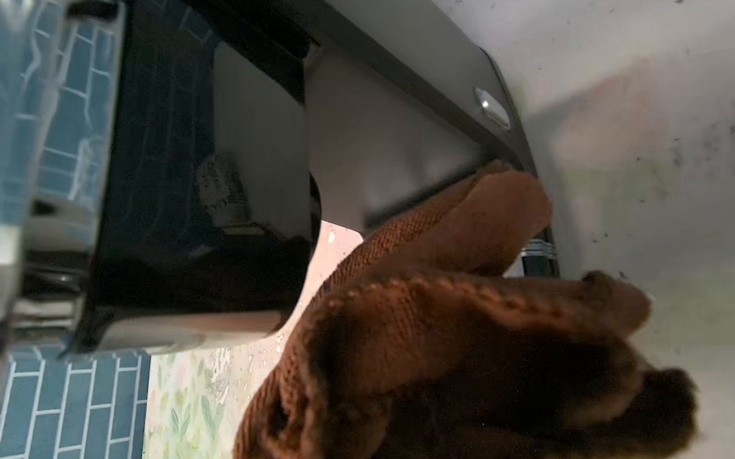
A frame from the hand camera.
Question: Please report the distance between the lens and the spot at x=698, y=206. (in millimeters) Roughly is fine. Tell me briefly.
Answer: I'd say 174 mm.

Question: Please report the distance between the lens and the spot at x=666, y=24. (in millimeters) Roughly is fine. Tell me briefly.
Answer: I'd say 195 mm.

Question: Please report the distance between the lens and the spot at x=674, y=114. (in millimeters) Roughly is fine. Tell me briefly.
Answer: I'd say 185 mm.

Question: Please report the distance between the lens and the spot at x=684, y=350. (in millimeters) Roughly is fine. Tell me briefly.
Answer: I'd say 167 mm.

Question: Please report the distance between the lens and the spot at x=706, y=266. (in millimeters) Roughly is fine. Tell me briefly.
Answer: I'd say 168 mm.

Question: Please report the distance between the lens and the spot at x=696, y=171. (in millimeters) Roughly is fine. Tell me briefly.
Answer: I'd say 176 mm.

Question: What's the depth to the spot at x=697, y=112 in millimeters? Roughly is fine. Tell me briefly.
Answer: Somewhere near 180 mm.

